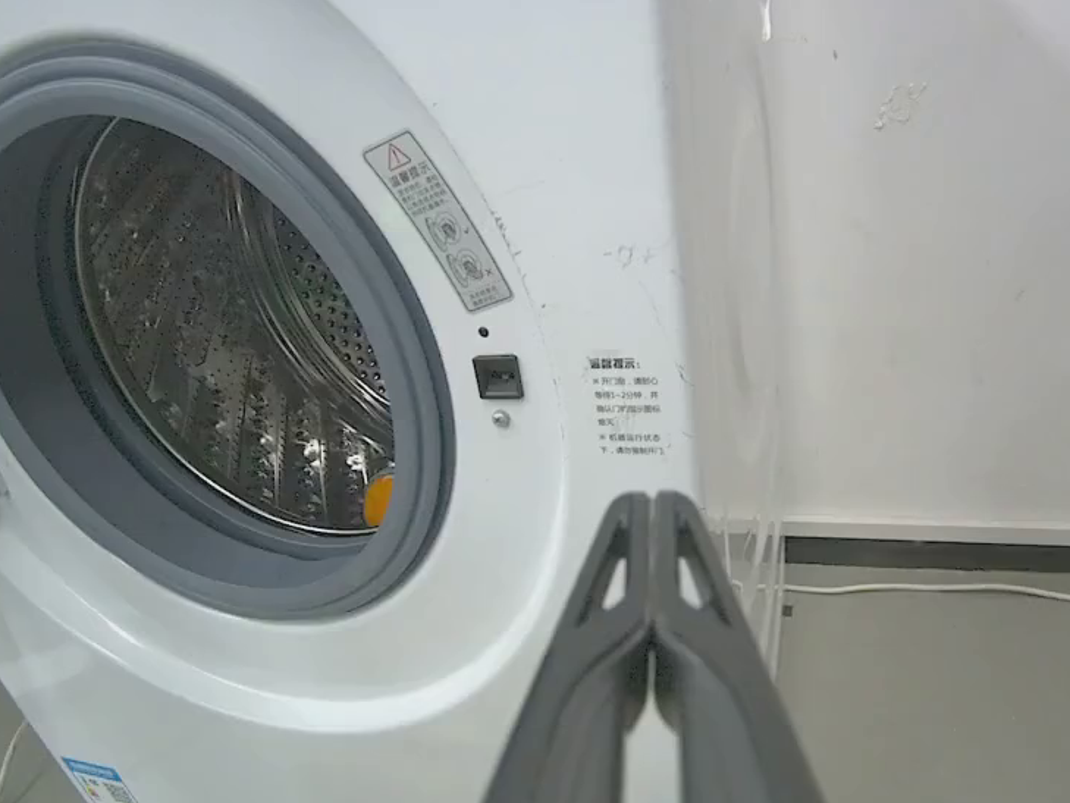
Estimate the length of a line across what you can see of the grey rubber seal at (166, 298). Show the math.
Actual size: about 32.8 cm
Opposite edges: (13, 64), (366, 602)
Size in pixels = sqrt((366 - 13)^2 + (602 - 64)^2) = 643 px
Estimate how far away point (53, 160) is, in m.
0.411
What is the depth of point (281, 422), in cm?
61.7
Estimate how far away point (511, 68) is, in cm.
26.0
